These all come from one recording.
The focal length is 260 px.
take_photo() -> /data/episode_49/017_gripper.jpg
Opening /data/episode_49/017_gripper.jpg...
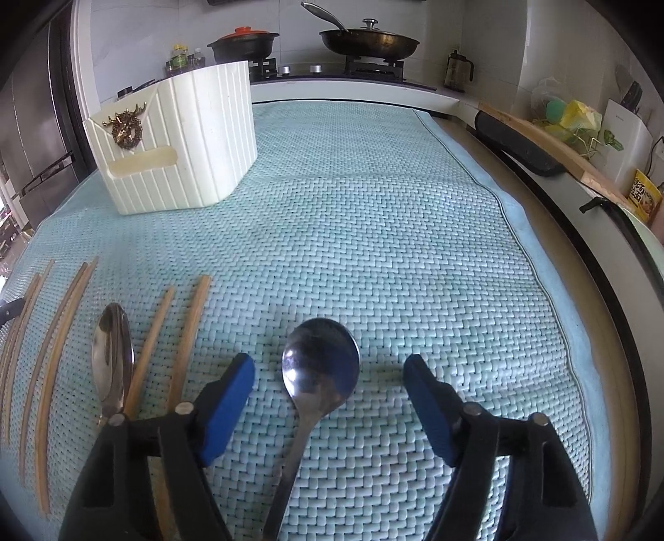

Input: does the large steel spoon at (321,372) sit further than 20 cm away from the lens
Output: No
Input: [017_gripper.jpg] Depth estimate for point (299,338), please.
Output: 10.8 cm
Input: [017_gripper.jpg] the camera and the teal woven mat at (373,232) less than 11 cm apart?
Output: No
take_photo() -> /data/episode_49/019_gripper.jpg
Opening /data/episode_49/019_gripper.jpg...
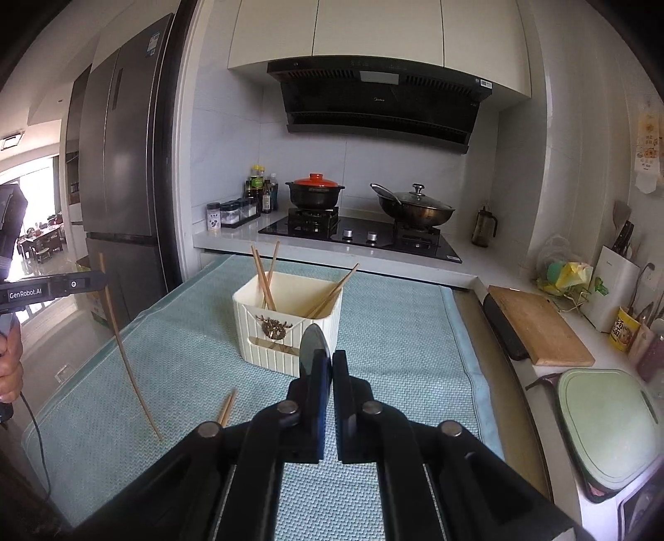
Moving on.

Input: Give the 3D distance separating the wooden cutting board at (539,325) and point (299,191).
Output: 94.0 cm
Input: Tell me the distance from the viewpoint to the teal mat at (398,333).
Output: 54.1 cm
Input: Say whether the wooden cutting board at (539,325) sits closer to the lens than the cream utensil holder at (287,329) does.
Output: No
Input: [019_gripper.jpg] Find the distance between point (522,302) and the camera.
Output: 52.8 cm
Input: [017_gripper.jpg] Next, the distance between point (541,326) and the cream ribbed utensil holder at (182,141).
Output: 30.2 cm
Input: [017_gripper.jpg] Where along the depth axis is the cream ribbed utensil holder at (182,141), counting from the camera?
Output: 15.1 cm
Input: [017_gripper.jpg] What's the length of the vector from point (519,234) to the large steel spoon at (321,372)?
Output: 22.6 cm
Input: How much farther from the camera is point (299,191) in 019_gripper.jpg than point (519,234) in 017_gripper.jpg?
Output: 78.1 cm
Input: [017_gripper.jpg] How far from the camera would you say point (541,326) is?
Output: 13.2 cm
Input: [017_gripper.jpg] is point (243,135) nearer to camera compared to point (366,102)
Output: Yes
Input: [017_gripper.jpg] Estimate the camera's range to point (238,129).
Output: 20.1 cm
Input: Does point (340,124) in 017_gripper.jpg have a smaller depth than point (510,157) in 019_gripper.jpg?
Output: Yes
